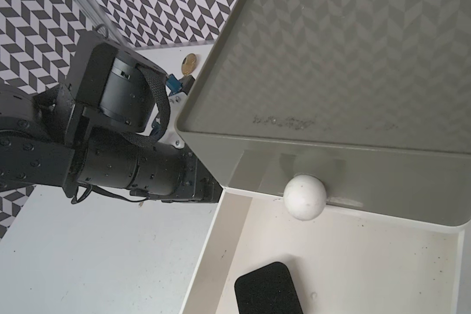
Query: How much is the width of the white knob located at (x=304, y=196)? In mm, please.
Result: 27 mm
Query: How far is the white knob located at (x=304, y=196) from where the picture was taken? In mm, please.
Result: 181 mm
